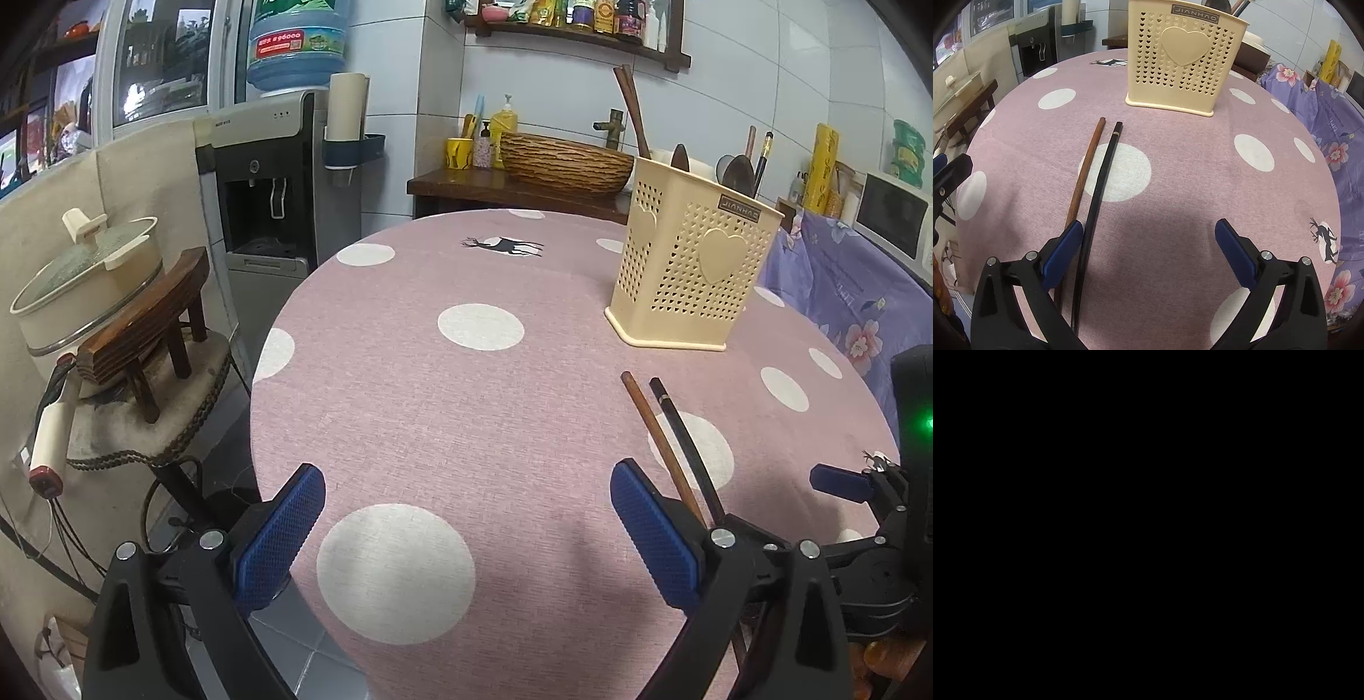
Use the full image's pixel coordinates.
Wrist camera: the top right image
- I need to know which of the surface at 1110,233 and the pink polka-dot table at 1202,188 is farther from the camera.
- the pink polka-dot table at 1202,188
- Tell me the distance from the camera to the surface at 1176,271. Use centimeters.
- 10.6 centimeters
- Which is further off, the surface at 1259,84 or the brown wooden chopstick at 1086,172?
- the surface at 1259,84
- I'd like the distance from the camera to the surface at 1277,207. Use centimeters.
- 14.5 centimeters
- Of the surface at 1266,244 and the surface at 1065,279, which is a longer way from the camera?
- the surface at 1266,244
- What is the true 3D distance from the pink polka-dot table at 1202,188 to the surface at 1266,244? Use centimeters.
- 9.0 centimeters
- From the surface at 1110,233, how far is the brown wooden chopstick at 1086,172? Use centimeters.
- 6.1 centimeters
